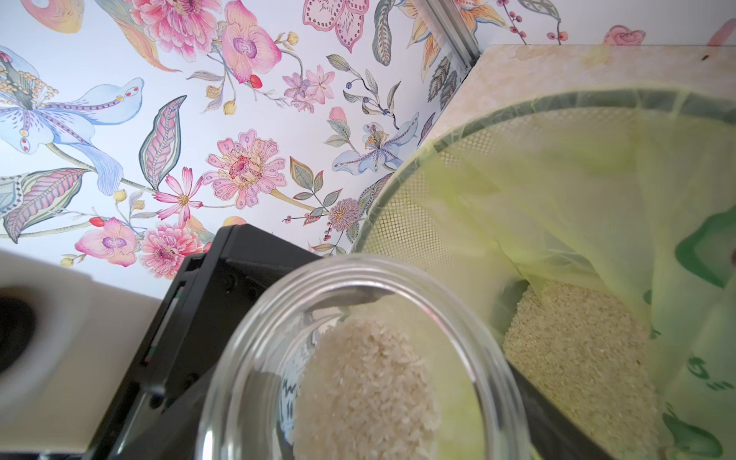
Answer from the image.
Work out how far the jar near 246,358 is from the camera's viewpoint. Answer in a sentence. Seen from the camera, the jar near 246,358 lies at a depth of 7.2 centimeters.
What is the Euclidean distance between the jar near 246,358 and the surface at 564,19? Answer in a sentence. The 3D distance between the jar near 246,358 and the surface at 564,19 comes to 55.4 centimeters.
I'd like the distance from the camera to the surface at 539,113. Answer in a sentence. From where the picture was taken, the surface at 539,113 is about 14.0 centimeters away.
what's the gap in depth from the surface at 525,273 to the surface at 127,89
Answer in a sentence. The distance from the camera to the surface at 127,89 minus the distance to the surface at 525,273 comes out to 9.6 centimeters.
Camera distance of the surface at 645,111? Answer in a sentence. The surface at 645,111 is at a depth of 10.9 centimeters.
the depth at the surface at 302,79? Answer in a sentence. Along the camera's viewing axis, the surface at 302,79 is 48.1 centimeters out.
